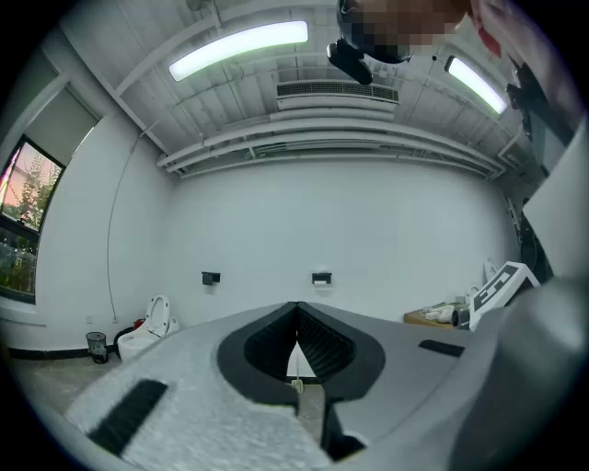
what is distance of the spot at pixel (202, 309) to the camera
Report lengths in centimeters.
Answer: 127.1 centimeters
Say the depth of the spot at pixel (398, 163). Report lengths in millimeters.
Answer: 1562 millimeters
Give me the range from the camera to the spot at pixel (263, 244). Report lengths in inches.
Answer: 55.8 inches
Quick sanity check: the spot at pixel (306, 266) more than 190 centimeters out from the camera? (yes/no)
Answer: no
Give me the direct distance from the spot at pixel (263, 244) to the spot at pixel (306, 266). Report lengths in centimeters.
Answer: 48.8 centimeters
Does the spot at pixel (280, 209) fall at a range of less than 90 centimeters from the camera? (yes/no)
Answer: no
